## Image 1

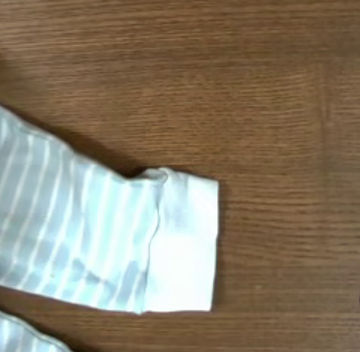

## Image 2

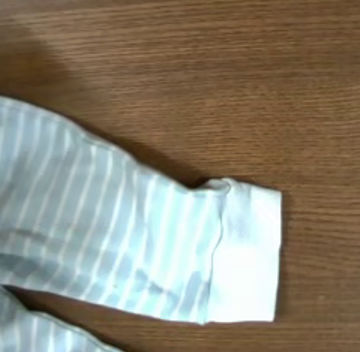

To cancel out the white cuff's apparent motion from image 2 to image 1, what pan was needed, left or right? left
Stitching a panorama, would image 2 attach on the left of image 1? yes
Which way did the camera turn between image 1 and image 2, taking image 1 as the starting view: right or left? left
